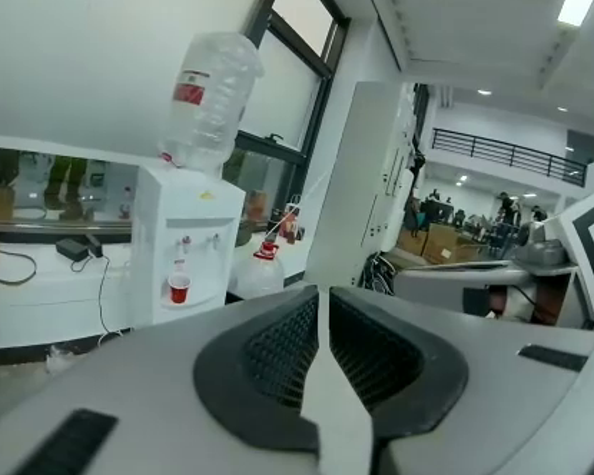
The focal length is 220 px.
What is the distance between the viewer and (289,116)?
5.209ft

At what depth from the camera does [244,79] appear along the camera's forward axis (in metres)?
0.58

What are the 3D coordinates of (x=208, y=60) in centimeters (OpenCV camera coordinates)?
(-29.1, -52.1, 50.3)

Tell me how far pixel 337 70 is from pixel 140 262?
2117 millimetres

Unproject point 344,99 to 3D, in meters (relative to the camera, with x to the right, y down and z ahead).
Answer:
(0.410, -1.222, 1.633)

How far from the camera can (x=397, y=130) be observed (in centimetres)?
152.0

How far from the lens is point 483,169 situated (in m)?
5.53

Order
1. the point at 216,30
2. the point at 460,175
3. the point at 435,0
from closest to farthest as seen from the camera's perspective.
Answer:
the point at 216,30, the point at 435,0, the point at 460,175

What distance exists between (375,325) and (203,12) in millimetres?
1511

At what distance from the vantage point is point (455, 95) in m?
5.16

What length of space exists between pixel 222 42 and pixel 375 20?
2031 mm

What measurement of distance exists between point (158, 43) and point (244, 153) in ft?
3.02

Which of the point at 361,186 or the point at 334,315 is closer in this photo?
the point at 334,315

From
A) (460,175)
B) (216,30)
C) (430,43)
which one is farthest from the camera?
(460,175)

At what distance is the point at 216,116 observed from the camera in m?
0.59

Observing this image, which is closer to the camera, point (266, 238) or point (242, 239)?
point (242, 239)

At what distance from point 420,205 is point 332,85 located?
2.14 metres

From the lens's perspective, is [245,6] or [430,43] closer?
[245,6]

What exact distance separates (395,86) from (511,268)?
1.86m

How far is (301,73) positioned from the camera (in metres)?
1.45

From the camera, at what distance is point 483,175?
5.58 metres

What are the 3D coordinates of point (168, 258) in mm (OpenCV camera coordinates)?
(-413, 79, 666)

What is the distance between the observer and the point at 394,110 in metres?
1.40
